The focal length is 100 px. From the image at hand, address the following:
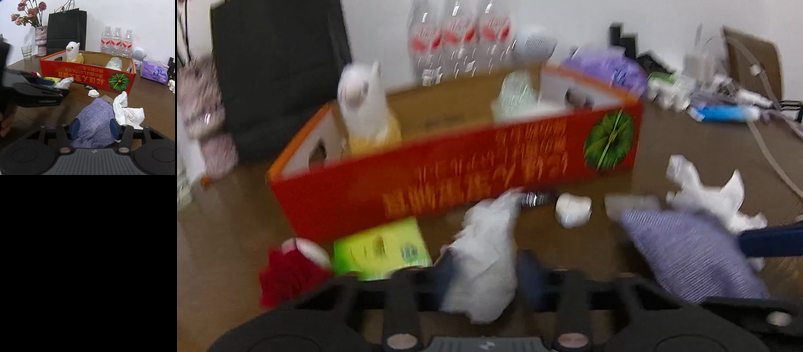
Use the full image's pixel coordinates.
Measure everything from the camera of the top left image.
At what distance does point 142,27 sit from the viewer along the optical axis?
0.444 metres

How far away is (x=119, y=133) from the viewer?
0.279 feet

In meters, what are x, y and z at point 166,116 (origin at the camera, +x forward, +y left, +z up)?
(0.199, -0.211, -0.074)

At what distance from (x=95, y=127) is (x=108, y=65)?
0.307 m

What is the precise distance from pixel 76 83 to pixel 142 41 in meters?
0.474

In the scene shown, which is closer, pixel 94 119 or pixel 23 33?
pixel 94 119

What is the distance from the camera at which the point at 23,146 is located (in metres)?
0.048

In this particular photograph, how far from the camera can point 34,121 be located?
181mm

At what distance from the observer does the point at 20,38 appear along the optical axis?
2.682ft

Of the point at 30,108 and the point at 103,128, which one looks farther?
the point at 30,108

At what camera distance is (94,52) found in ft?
1.538

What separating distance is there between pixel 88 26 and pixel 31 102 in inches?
24.18

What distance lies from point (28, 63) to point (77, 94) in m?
0.483

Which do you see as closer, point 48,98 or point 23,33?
point 48,98

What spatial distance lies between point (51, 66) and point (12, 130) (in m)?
0.231

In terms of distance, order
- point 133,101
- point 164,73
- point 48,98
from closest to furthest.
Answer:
1. point 48,98
2. point 133,101
3. point 164,73

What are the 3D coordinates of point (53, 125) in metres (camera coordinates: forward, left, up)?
(0.177, 0.067, -0.072)

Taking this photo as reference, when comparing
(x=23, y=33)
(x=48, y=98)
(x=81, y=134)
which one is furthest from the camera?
(x=23, y=33)

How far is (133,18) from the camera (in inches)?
17.31

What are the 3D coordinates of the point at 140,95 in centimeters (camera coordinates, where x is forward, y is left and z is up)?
(28.2, -16.7, -2.1)

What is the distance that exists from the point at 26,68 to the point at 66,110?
1.330 ft

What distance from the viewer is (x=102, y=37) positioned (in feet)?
1.725

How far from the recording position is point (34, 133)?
7.2 centimetres
